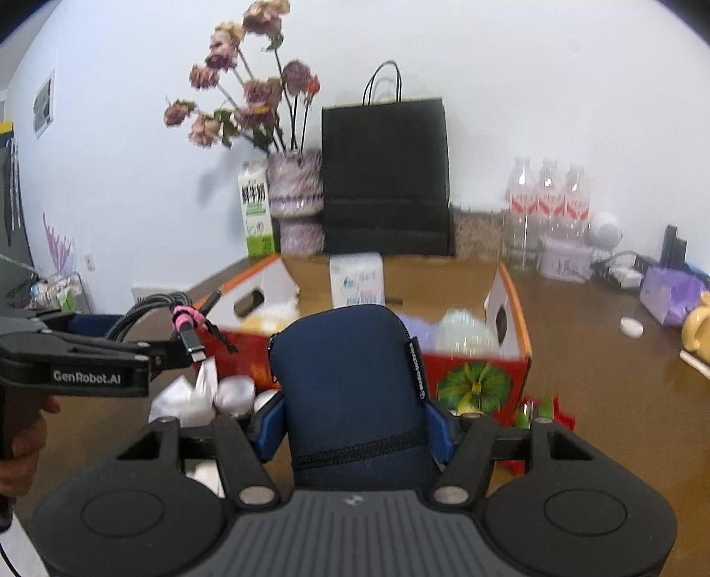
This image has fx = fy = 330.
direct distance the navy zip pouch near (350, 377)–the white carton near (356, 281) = 11 in.
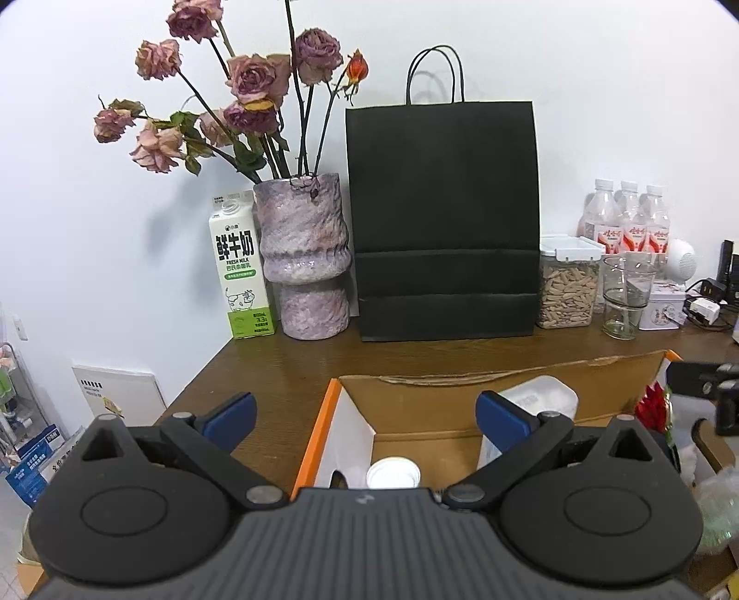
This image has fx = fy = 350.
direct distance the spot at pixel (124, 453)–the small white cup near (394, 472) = 9 in.
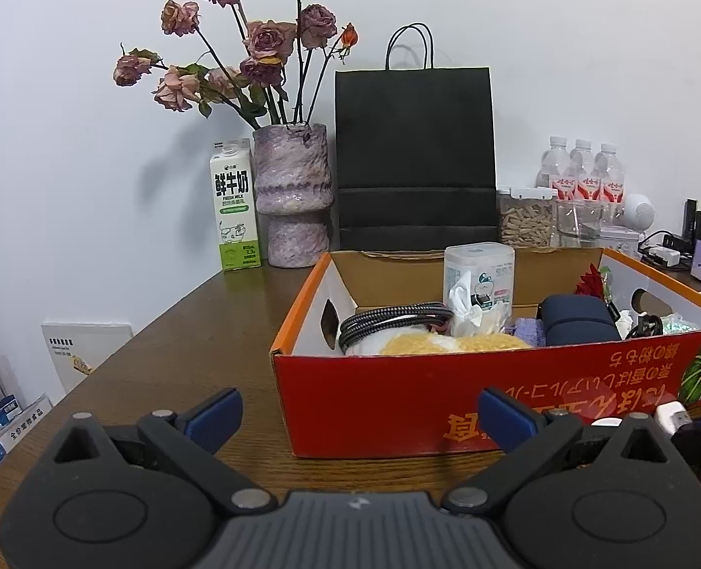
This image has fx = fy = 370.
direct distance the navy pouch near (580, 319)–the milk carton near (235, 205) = 22 in.
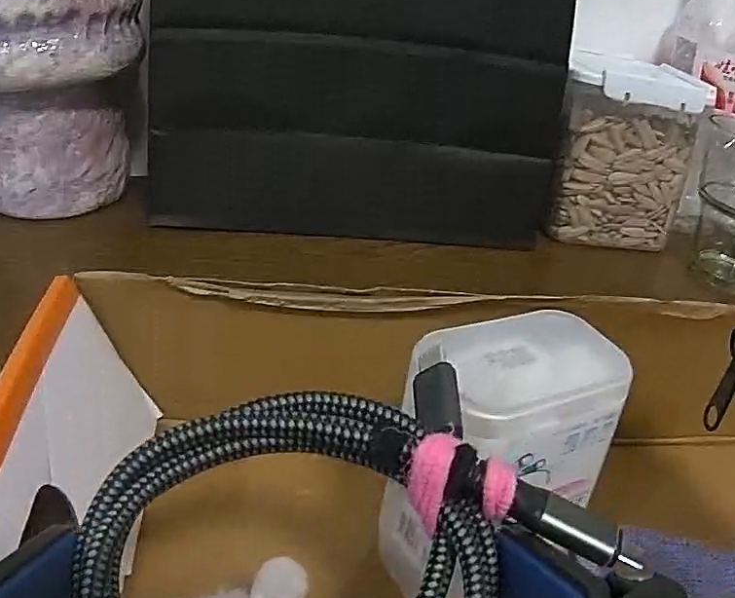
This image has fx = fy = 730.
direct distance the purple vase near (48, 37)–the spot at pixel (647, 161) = 16 in.
